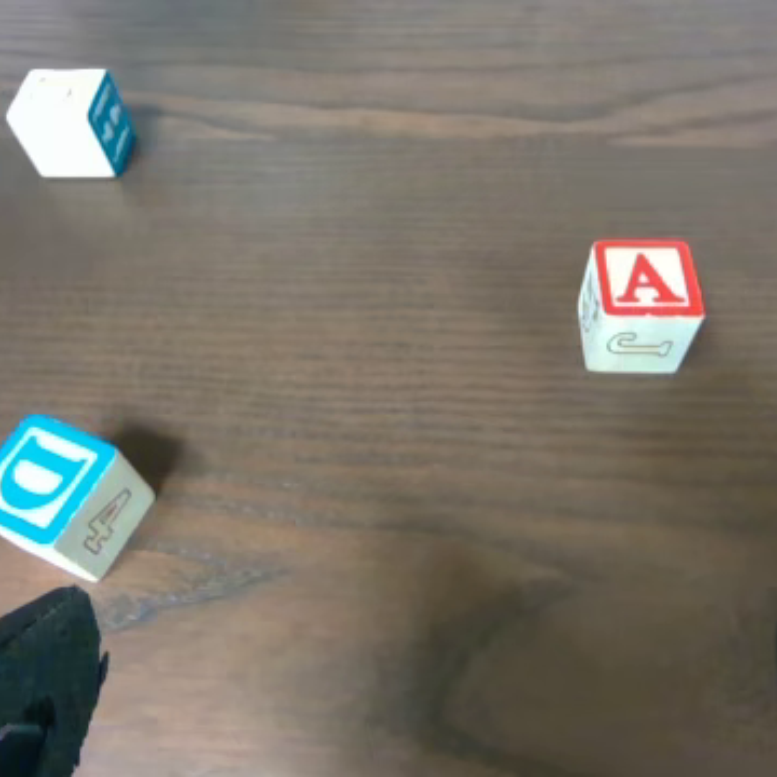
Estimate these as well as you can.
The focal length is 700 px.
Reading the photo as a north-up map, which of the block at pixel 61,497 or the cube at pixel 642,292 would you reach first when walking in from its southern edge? The block
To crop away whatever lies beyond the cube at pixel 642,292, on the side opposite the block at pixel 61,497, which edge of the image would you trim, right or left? Right
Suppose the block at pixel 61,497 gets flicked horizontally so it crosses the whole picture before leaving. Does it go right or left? Right
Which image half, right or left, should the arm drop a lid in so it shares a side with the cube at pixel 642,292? Right
